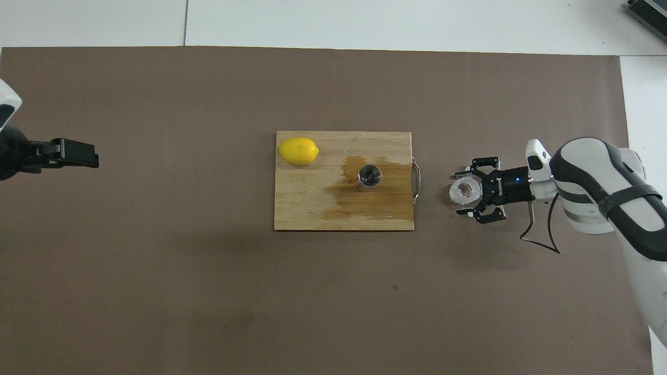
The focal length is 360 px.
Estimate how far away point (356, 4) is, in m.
0.965
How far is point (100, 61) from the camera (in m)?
0.926
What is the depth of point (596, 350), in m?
0.829
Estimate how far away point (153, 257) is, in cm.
84.8
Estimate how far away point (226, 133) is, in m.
0.895
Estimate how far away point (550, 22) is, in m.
0.955
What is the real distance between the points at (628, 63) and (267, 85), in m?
0.944
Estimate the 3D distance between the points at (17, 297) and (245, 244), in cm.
53.2
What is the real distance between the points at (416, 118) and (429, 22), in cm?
27.2
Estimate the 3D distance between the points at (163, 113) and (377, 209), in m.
0.584
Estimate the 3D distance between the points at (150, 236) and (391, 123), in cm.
64.9
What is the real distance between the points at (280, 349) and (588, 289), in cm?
74.4
